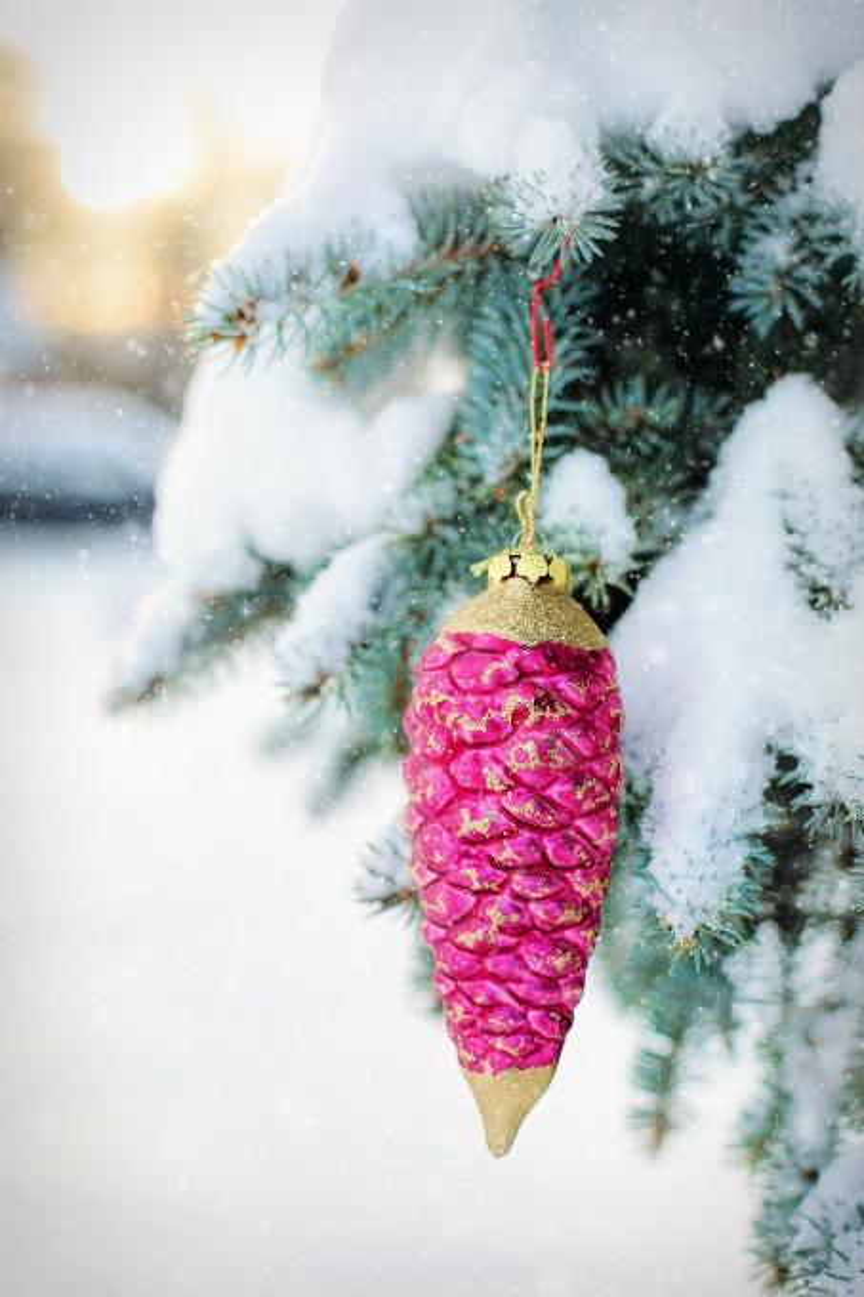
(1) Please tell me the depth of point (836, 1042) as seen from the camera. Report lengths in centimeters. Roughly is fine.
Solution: 37 centimeters
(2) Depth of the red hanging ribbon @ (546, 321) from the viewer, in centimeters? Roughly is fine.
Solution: 31 centimeters
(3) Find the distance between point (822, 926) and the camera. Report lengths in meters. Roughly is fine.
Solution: 0.36 meters
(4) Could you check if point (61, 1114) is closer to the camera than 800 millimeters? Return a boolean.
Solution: True
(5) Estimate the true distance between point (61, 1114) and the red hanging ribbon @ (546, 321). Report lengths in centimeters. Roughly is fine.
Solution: 21 centimeters
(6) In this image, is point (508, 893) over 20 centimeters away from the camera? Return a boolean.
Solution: True
